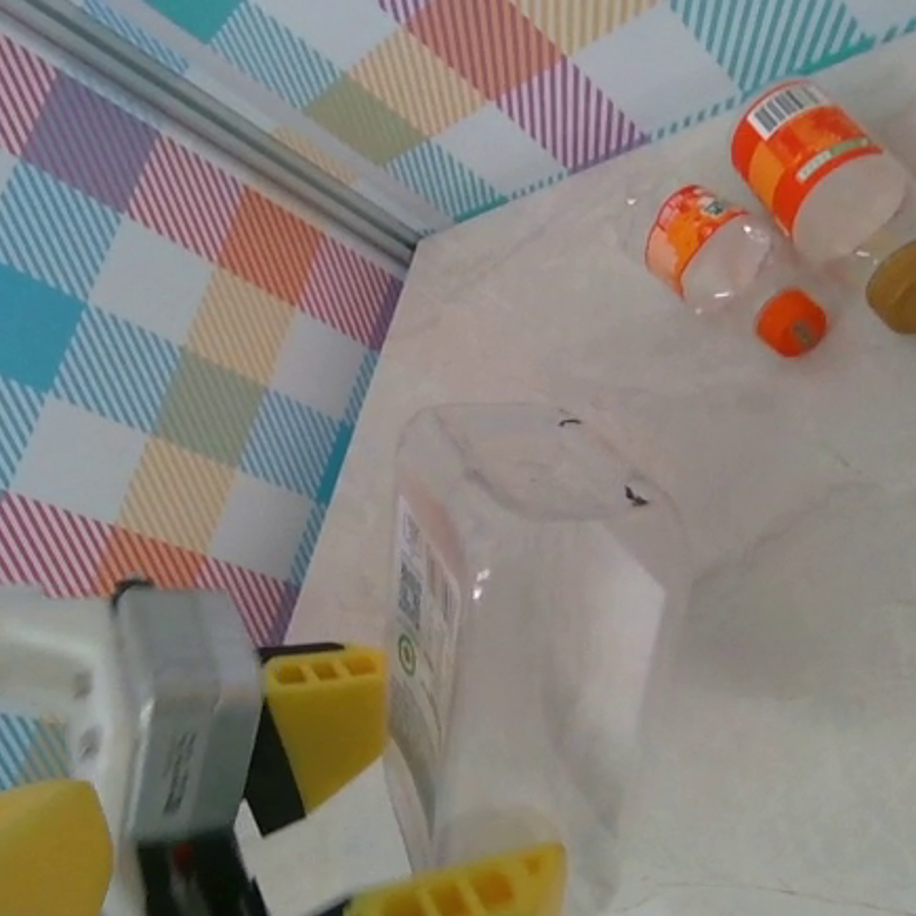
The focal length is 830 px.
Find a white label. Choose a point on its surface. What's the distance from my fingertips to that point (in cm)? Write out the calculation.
Where the fingertips would meet: pixel (515, 818), depth ~ 9.3 cm
White label: pixel (790, 99), depth ~ 41.5 cm
Forward = object depth - fingertip depth = 41.5 - 9.3 = 32.2 cm
Right of the fingertips ~ 14.4 cm
Down from the fingertips ~ -24.1 cm
Straight-line distance = sqrt(forward**2 + right**2 + down**2) = sqrt(32.2**2 + 14.4**2 + (-24.1)**2) = 42.7 cm
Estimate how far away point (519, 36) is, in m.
0.567
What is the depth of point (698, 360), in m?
0.485
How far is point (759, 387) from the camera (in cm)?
44.4
